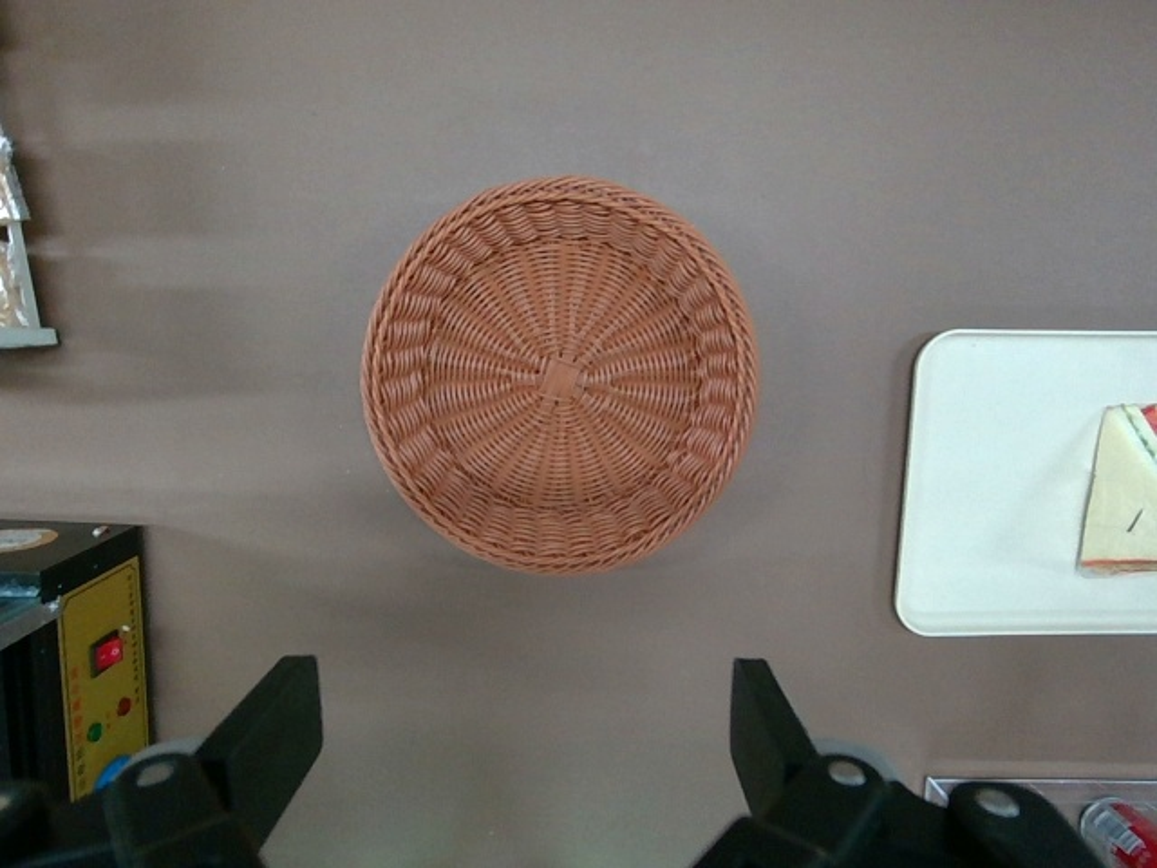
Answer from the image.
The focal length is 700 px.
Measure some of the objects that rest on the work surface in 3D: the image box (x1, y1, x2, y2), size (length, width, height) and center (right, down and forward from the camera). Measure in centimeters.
- round wicker basket: [362, 177, 757, 573]; [28.4, 28.1, 6.0]; [-1.4, -3.9, 54.4] cm

